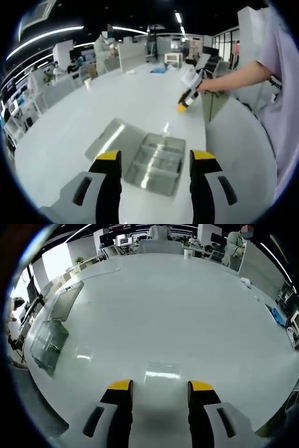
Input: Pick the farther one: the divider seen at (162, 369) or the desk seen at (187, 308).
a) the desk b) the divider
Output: a)
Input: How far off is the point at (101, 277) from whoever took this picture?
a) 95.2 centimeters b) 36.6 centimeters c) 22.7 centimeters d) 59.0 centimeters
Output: b)
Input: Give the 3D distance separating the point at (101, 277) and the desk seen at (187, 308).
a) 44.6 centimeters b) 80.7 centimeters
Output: a)
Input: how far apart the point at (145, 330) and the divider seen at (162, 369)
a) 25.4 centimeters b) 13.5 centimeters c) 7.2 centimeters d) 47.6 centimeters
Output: c)
